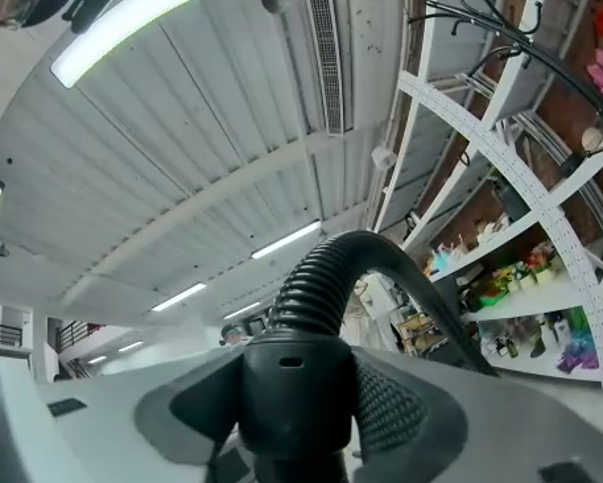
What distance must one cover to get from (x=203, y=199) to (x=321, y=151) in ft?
5.208

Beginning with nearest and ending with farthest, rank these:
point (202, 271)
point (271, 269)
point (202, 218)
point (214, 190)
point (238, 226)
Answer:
point (214, 190), point (202, 218), point (238, 226), point (202, 271), point (271, 269)

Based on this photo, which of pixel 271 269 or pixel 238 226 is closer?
pixel 238 226

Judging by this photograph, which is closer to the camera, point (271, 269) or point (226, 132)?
point (226, 132)

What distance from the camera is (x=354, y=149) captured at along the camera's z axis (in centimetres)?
269.7

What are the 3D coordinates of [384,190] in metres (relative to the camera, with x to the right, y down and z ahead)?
(0.864, -0.532, 1.970)

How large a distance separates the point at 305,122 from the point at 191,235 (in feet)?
7.167

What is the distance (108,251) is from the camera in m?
2.110

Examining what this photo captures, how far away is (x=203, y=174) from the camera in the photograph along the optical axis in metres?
2.023

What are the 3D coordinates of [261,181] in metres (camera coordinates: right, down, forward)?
(-0.507, -0.780, 2.496)

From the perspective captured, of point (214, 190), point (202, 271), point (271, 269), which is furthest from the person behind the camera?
point (271, 269)

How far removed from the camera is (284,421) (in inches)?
2.61

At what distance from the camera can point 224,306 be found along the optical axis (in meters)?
5.957

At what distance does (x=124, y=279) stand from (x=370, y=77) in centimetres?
436.5

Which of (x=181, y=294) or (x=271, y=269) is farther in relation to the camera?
(x=271, y=269)

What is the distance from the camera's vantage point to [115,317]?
3.308m

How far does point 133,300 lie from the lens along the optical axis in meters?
3.301

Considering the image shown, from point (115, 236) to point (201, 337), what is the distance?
4.038m

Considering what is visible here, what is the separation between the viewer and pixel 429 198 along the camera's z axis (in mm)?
2133

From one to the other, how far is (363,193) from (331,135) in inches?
79.98

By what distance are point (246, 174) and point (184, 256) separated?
6.264 feet

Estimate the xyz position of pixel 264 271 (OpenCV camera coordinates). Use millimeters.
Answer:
(-939, 753, 4965)

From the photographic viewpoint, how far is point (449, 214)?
1762 mm
